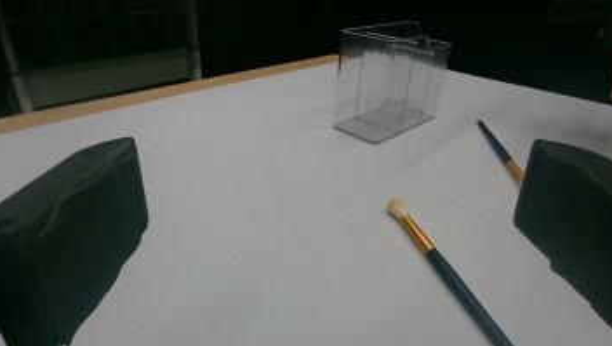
In the actual world, the spot at (152, 273) is how far from the spot at (265, 58)? Use inches. Answer: 93.1in
distance from the spot at (400, 232) to the spot at (138, 254)? Use inches. Answer: 6.7in
In this picture, how far from the camera is the spot at (176, 190)? Use inches. Answer: 11.4in
I'd like the distance from the camera to the spot at (265, 58). Use inches. Answer: 95.7in
Need the farther of the spot at (400, 232) and the spot at (138, 254) from the camera. Answer: The spot at (400, 232)
